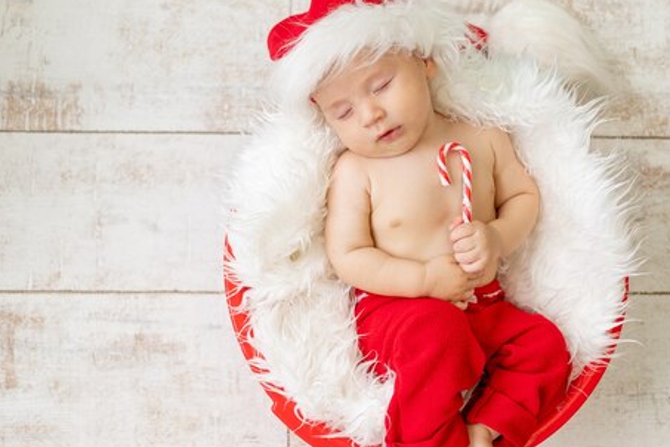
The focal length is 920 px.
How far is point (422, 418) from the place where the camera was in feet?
3.43

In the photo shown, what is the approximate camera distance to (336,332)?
114 centimetres

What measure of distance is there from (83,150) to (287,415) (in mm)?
490

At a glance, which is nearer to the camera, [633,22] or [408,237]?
[408,237]

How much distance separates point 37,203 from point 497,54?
672 mm

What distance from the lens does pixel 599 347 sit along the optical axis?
1.12 m

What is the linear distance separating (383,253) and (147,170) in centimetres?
39

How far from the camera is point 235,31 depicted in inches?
52.5

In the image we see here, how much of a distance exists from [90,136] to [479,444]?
27.0 inches

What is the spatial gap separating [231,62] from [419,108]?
1.19 feet

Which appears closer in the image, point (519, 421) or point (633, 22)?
point (519, 421)

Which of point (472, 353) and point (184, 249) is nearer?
point (472, 353)

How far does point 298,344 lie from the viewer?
3.68ft

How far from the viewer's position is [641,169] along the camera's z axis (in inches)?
52.5

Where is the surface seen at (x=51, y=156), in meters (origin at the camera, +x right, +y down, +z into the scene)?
(-0.41, -0.10, 1.30)

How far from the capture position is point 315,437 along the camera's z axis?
43.1 inches

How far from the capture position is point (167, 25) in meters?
1.34

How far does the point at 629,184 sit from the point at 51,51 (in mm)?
854

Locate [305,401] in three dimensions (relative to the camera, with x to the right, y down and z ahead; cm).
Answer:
(-4, 21, 110)

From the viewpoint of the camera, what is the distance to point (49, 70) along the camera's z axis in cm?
132

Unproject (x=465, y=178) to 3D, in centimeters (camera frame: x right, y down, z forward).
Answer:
(16, -5, 110)
